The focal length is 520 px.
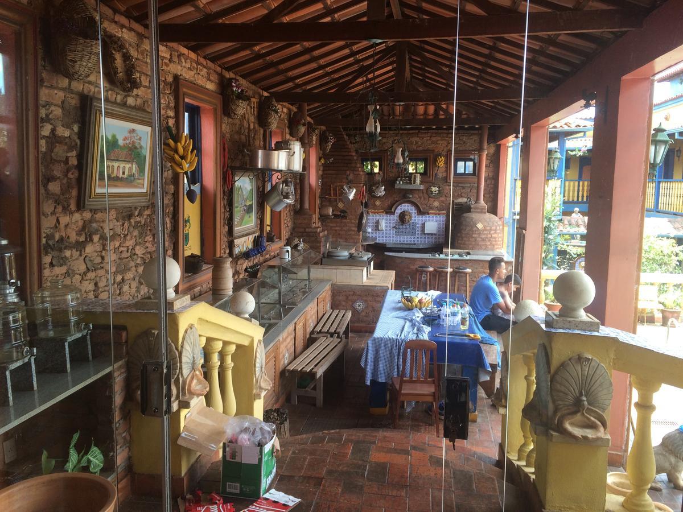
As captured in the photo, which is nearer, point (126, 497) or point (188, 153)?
point (126, 497)

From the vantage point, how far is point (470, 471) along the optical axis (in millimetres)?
2676

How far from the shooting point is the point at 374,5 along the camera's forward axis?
13.1 feet

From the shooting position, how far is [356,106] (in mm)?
10445

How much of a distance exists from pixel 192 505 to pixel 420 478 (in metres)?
1.12

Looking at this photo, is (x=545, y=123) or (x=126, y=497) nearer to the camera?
(x=126, y=497)

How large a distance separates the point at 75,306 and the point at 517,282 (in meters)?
5.71

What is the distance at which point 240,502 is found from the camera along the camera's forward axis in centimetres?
244

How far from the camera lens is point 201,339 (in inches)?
103

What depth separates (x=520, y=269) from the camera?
6.98 meters

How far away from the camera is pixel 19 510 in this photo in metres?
1.69

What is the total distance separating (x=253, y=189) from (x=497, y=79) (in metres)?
3.56

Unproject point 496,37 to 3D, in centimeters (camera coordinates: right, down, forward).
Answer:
(154, -219, 517)

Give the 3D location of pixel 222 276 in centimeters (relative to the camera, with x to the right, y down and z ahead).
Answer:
(-119, 20, 518)

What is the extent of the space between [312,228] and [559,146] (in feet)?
13.7

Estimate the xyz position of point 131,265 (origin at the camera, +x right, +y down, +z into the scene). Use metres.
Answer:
(-1.52, 0.07, 3.74)

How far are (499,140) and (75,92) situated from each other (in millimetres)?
9860

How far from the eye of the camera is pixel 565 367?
6.84ft

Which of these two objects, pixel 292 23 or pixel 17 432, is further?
pixel 292 23

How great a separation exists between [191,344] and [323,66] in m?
5.58

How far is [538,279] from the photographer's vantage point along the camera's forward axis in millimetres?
6582

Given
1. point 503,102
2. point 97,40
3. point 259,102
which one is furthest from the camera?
point 503,102

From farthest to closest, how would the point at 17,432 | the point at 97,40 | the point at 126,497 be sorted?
the point at 97,40, the point at 126,497, the point at 17,432
